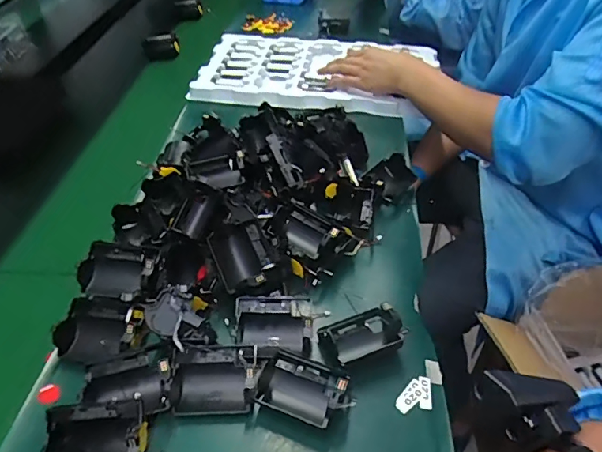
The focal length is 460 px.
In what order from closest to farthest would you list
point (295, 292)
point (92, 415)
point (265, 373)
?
point (92, 415) → point (265, 373) → point (295, 292)

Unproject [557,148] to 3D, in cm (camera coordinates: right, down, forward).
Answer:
(30.6, -9.3, 55.0)

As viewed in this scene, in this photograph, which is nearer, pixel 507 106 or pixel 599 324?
pixel 507 106

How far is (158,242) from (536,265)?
570mm

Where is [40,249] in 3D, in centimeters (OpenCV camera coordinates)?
(-30.9, 2.8, 54.6)

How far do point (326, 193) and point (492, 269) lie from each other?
31.6cm

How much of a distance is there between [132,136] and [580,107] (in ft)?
2.075

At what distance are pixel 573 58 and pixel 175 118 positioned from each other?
56.1cm

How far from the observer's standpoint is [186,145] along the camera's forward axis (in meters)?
0.623

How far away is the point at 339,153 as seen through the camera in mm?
634

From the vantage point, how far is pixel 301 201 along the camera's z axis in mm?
540

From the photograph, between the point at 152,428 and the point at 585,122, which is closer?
the point at 152,428

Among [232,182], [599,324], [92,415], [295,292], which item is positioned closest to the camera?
[92,415]

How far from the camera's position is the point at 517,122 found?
567mm

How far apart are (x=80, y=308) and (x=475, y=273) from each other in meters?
0.565

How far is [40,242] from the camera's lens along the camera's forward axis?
556 mm

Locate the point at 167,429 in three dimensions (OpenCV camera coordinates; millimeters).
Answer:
(-110, 168, 381)

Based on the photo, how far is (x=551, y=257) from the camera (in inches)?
29.11

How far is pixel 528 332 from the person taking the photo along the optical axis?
679 millimetres

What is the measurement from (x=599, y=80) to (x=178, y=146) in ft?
1.663

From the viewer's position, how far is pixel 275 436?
1.256 feet

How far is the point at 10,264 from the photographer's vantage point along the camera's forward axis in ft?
1.736

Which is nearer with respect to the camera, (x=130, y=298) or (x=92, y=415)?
(x=92, y=415)
